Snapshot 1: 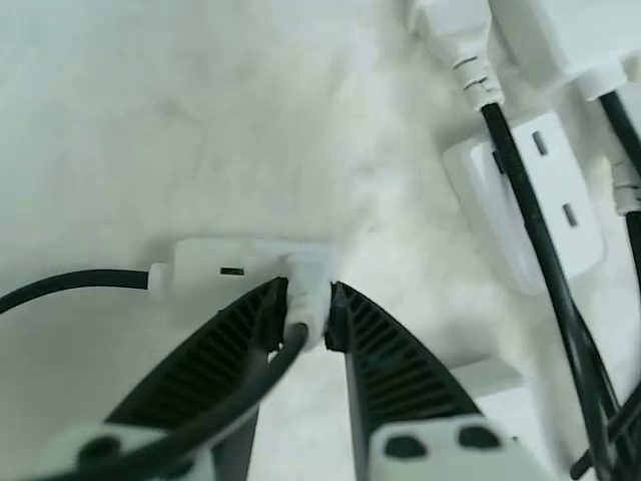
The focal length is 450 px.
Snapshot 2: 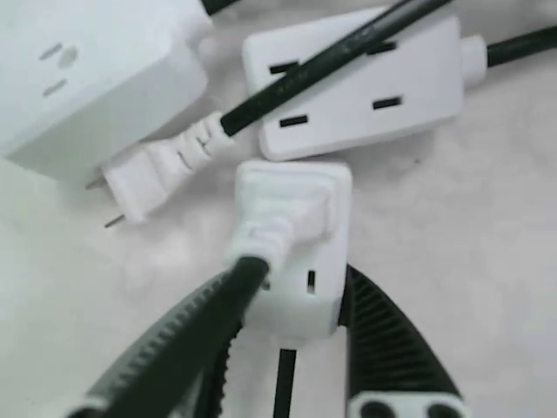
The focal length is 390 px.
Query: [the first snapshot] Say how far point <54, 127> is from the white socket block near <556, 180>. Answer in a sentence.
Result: The vector from point <54, 127> to the white socket block near <556, 180> has a length of 140 mm.
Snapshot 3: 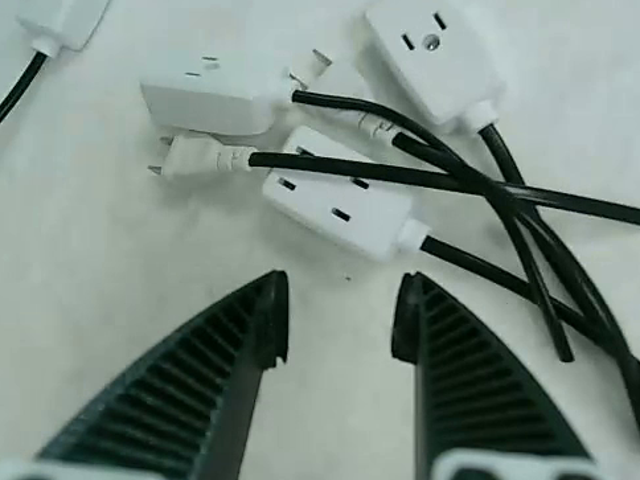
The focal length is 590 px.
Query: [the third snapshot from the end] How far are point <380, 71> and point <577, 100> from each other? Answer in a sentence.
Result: The real-world distance between point <380, 71> and point <577, 100> is approximately 60 mm.
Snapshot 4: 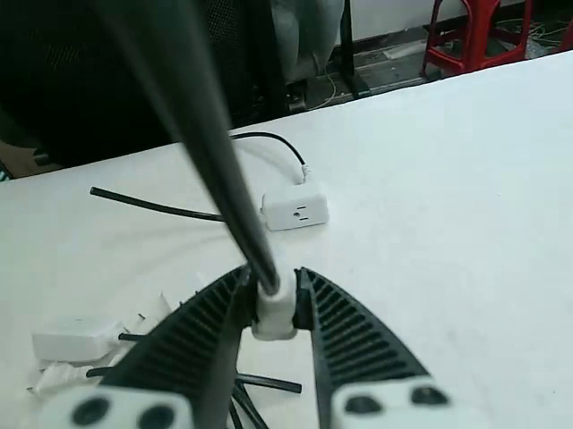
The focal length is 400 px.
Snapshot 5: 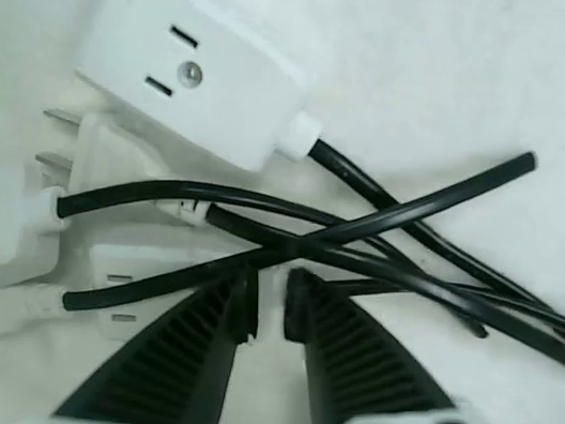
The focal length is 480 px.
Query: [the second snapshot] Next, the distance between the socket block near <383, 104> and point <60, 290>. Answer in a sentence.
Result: The distance separating the socket block near <383, 104> and point <60, 290> is roughly 118 mm.
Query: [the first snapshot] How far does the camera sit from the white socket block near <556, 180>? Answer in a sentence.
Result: The depth of the white socket block near <556, 180> is 121 mm.
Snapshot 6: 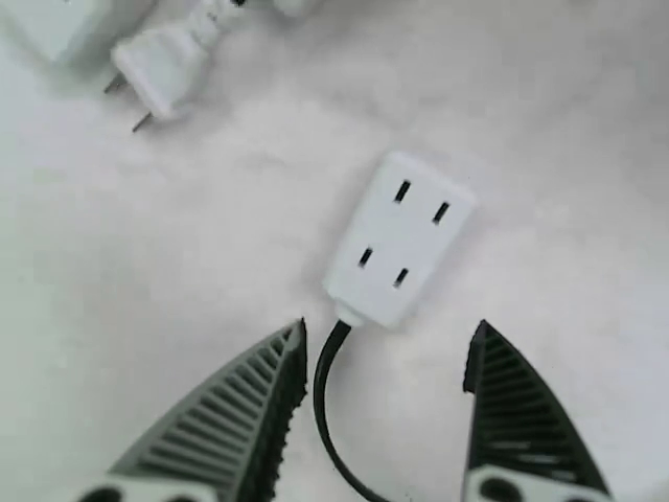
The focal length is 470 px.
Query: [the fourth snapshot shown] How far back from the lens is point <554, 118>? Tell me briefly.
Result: The z-distance from the camera to point <554, 118> is 351 mm.
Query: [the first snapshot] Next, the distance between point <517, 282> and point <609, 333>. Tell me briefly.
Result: Between point <517, 282> and point <609, 333>, the distance is 40 mm.
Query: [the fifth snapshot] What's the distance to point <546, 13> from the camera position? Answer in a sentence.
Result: Seen from the camera, point <546, 13> lies at a depth of 111 mm.
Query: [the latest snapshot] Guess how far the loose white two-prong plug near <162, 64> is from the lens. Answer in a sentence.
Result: The z-distance from the camera to the loose white two-prong plug near <162, 64> is 139 mm.
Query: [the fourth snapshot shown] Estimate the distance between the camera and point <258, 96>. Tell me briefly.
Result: Looking through the camera, point <258, 96> is about 618 mm away.
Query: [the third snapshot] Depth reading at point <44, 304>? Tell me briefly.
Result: The camera's distance to point <44, 304> comes out to 237 mm.
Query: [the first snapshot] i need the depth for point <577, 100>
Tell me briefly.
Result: The camera's distance to point <577, 100> comes out to 135 mm.
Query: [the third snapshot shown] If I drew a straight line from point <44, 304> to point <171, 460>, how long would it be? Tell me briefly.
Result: Between point <44, 304> and point <171, 460>, the distance is 176 mm.
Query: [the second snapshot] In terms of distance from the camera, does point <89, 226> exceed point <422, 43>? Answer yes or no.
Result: Yes
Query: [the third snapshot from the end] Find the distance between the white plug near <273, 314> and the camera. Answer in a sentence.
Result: The estimated depth of the white plug near <273, 314> from the camera is 121 mm.
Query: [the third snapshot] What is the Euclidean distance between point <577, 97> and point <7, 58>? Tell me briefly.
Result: The straight-line distance between point <577, 97> and point <7, 58> is 239 mm.
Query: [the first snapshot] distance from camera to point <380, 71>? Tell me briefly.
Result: Point <380, 71> sits 132 mm from the camera.
